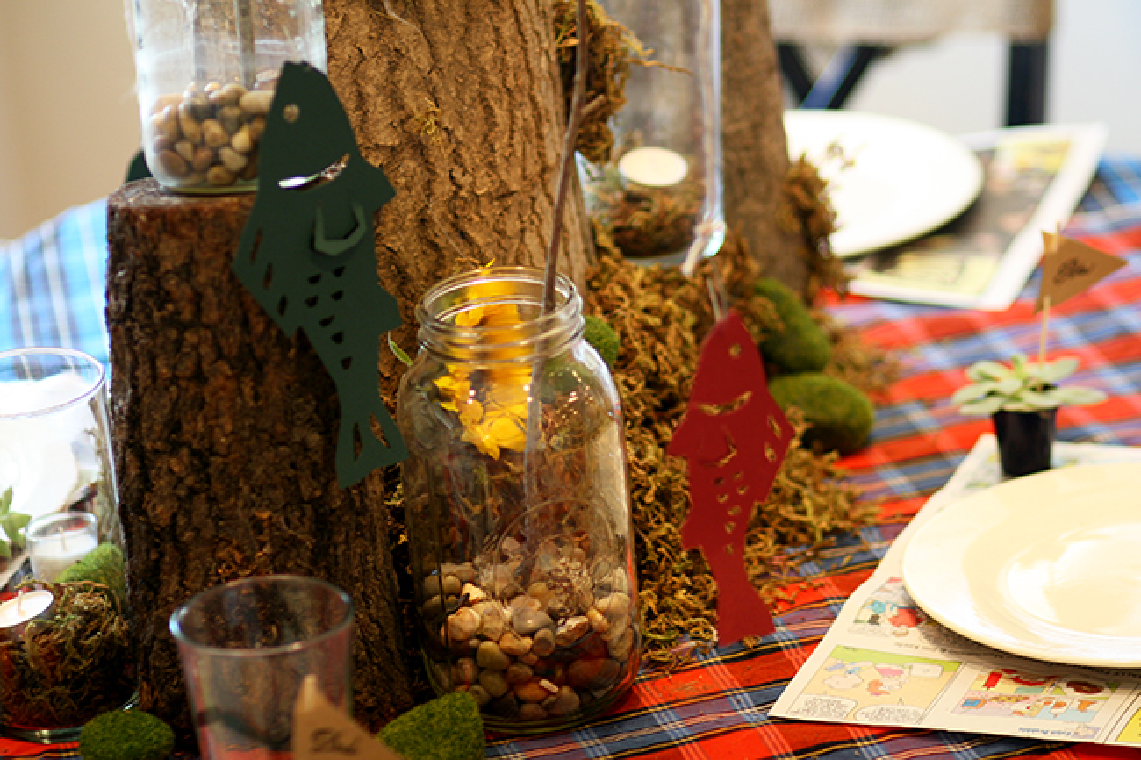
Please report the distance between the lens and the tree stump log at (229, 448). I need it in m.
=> 0.877 m.
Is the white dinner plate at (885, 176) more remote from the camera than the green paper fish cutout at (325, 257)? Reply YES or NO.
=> YES.
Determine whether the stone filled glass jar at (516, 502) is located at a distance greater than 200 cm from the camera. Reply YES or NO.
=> NO.
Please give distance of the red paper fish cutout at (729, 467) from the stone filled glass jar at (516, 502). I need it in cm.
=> 12.3 cm.
